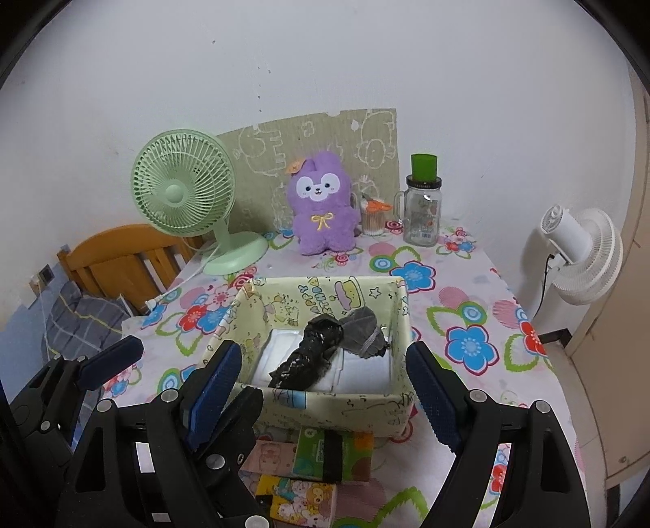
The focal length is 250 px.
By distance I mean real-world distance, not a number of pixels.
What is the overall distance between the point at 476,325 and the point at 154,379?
0.507 metres

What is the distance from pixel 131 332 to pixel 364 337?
0.682 metres

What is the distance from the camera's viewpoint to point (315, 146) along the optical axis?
52.2 cm

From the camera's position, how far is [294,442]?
0.756 feet

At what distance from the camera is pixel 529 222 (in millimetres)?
559

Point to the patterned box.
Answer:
(325, 399)

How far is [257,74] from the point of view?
0.413 meters

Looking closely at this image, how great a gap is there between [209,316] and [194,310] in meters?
0.049

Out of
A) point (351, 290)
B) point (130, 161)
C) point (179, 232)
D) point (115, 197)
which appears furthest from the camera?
point (115, 197)

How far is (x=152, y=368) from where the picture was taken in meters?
0.330

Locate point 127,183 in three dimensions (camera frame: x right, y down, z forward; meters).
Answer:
(-0.616, -0.300, 0.568)

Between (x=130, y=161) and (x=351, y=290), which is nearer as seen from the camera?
(x=351, y=290)

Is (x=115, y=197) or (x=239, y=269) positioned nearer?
(x=239, y=269)

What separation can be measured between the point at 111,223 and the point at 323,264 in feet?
2.657

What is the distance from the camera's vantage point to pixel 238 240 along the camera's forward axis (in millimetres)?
599

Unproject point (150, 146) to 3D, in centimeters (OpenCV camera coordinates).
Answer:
(-30.1, -23.1, 31.4)

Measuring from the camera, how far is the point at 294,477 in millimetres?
183

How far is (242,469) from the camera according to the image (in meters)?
0.200
